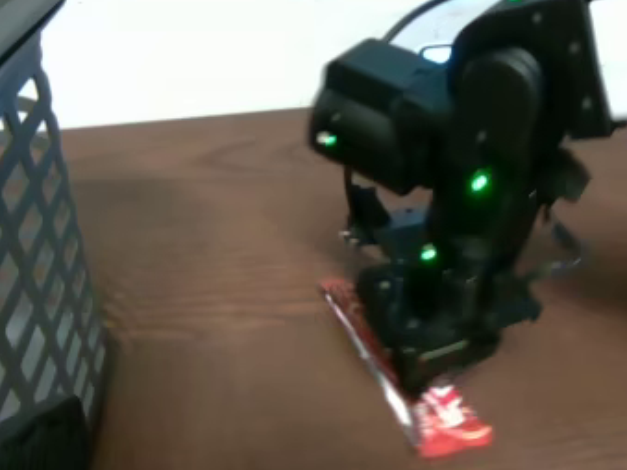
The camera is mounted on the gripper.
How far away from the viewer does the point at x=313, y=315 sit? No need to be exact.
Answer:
~0.49 m
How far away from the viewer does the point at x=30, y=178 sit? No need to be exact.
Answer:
~0.29 m
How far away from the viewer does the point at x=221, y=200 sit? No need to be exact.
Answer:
~0.61 m
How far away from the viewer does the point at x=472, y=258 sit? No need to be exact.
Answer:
~0.30 m
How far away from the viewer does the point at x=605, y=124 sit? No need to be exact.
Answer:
~0.22 m
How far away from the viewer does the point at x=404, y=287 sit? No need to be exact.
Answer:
~0.35 m
